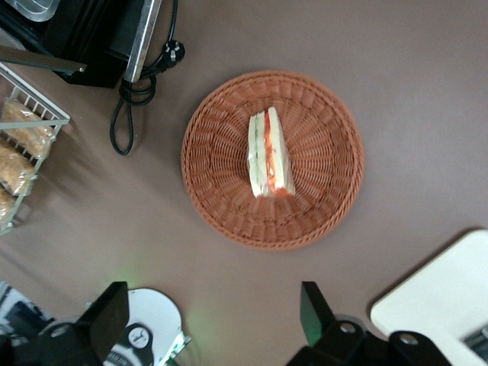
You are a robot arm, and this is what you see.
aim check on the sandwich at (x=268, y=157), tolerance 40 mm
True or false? False
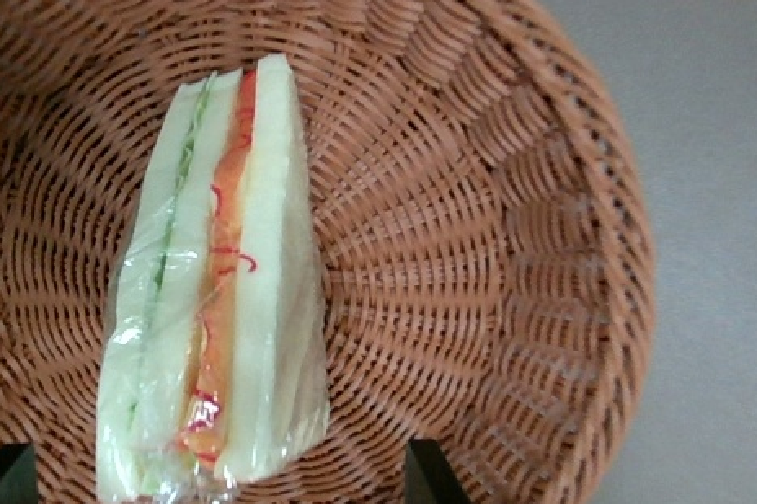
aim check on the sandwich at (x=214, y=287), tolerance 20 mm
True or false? False
